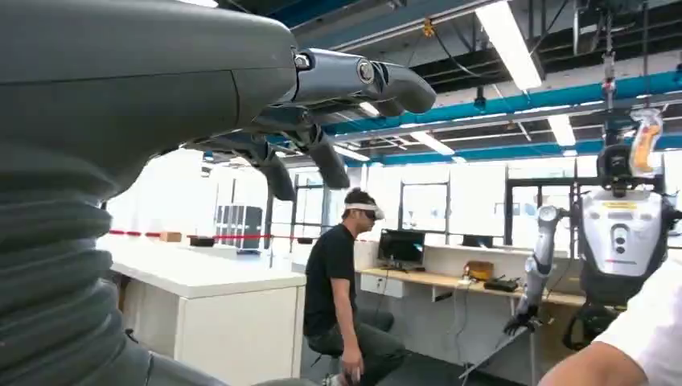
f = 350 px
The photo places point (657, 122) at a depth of 4 feet.
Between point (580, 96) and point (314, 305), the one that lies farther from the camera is point (580, 96).
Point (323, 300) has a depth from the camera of 6 feet.
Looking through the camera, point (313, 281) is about 6 feet away.
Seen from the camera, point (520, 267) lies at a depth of 8 feet.
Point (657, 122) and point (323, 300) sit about 5 feet from each other.
